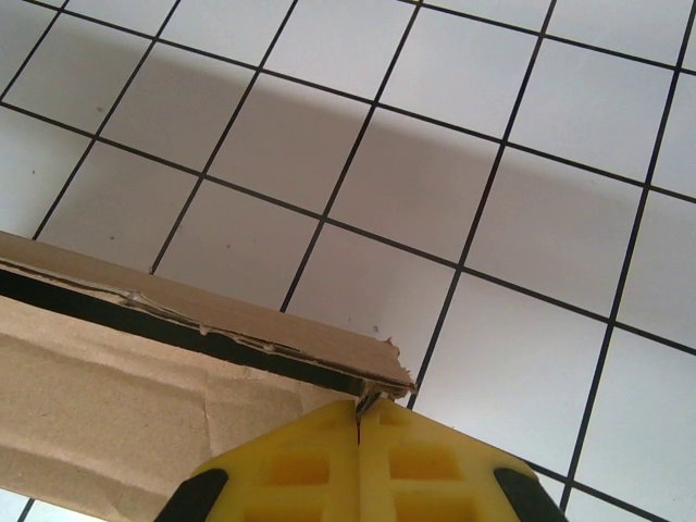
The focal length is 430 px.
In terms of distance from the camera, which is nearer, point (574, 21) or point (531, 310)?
point (531, 310)

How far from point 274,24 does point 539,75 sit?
0.216 m

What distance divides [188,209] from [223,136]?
6.3cm

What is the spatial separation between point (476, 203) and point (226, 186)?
0.181 m

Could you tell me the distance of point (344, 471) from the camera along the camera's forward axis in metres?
0.063

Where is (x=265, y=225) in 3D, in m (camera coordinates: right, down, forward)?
(-0.058, -0.028, 0.307)

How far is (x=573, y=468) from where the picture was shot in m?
0.249

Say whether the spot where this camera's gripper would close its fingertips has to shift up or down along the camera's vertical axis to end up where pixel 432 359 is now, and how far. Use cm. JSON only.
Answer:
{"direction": "down", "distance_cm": 2.5}

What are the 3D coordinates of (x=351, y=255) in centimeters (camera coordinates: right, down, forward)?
(0.3, -0.7, 29.5)

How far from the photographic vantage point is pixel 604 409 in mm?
256

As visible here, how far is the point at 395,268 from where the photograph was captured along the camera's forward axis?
0.953 ft

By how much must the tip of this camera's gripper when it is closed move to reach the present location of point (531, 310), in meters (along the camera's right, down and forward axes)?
(0.116, -0.005, 0.183)

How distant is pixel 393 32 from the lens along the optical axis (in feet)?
1.122

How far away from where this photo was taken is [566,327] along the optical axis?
0.271 metres

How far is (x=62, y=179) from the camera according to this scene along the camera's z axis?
0.331 meters

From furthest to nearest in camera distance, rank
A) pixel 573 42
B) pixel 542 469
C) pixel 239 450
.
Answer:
pixel 573 42, pixel 542 469, pixel 239 450

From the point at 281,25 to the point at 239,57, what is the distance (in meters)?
0.044

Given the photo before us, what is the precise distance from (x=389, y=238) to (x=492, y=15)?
204 millimetres

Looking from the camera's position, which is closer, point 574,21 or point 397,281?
point 397,281

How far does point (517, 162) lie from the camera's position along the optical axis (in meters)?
0.303

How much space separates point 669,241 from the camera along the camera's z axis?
11.01 inches

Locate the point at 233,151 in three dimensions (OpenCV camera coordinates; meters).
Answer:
(-0.087, -0.086, 0.325)

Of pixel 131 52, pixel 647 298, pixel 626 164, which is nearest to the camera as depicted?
pixel 647 298

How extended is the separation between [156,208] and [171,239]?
2.9 centimetres

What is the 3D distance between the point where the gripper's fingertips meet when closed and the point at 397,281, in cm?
19.9

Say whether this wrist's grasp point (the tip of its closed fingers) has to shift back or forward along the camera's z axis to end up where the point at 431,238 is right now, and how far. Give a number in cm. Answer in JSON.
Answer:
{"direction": "forward", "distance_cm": 20.1}
